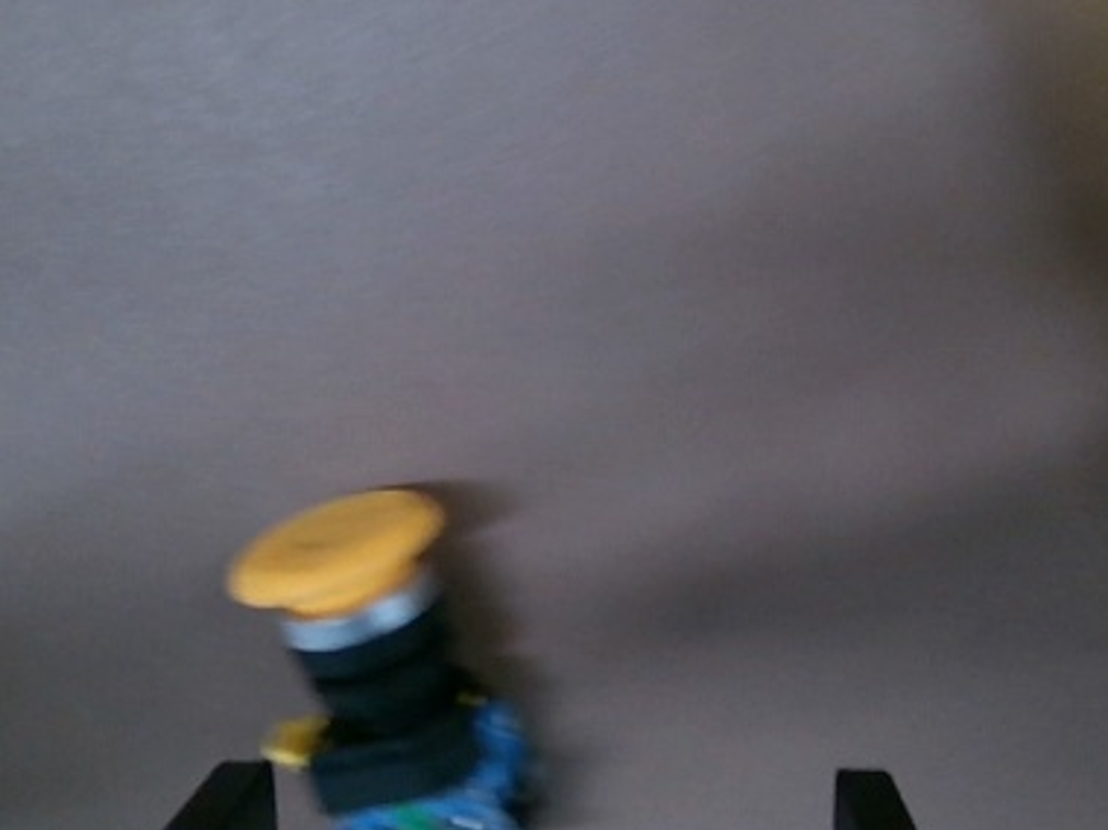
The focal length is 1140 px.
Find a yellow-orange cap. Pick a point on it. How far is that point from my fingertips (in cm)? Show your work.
Where the fingertips would meet: pixel (564, 813), depth ≈ 16.4 cm
Yellow-orange cap: pixel (343, 556), depth ≈ 20.2 cm
Forward = object depth - fingertip depth = 20.2 - 16.4 = 3.8 cm
Right of the fingertips ≈ -4.2 cm
Down from the fingertips ≈ -3.2 cm
Straight-line distance = sqrt(forward^2 + right^2 + down^2) = sqrt(3.8^2 + (-4.2)^2 + (-3.2)^2) = 6.5 cm
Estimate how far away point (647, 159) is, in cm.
20.6
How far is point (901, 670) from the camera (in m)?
0.23
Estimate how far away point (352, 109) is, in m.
0.21
